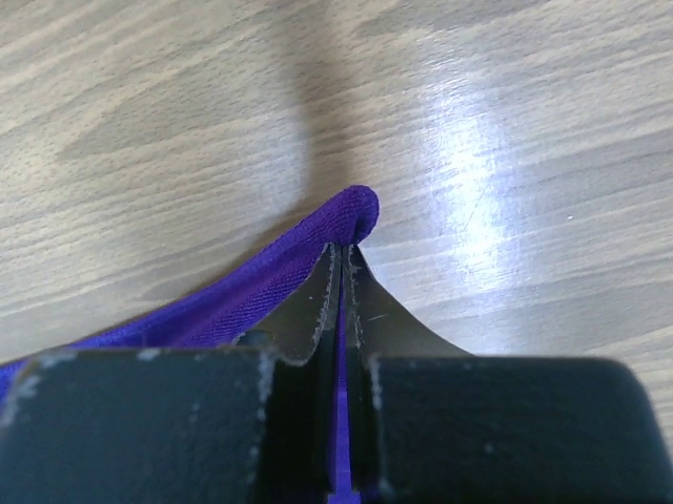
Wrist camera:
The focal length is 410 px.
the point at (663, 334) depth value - 19.6 cm
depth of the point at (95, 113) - 16.6 cm
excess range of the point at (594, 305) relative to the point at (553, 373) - 15.4 cm
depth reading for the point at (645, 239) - 17.9 cm
